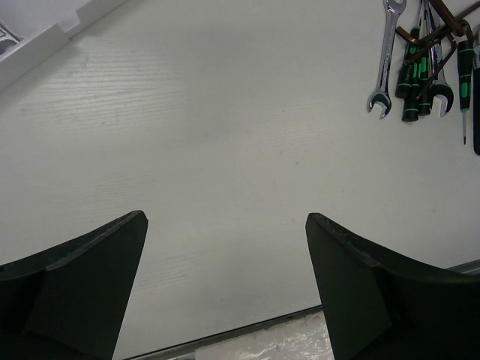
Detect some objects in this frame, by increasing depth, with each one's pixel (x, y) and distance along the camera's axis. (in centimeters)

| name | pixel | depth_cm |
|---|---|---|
| white box | [43, 27] | 25.7 |
| green black screwdriver | [403, 88] | 38.5 |
| green black screwdriver | [411, 109] | 39.0 |
| silver wrench | [385, 107] | 39.0 |
| green black screwdriver | [425, 64] | 39.4 |
| silver wrench | [439, 88] | 40.8 |
| green black screwdriver | [465, 49] | 40.9 |

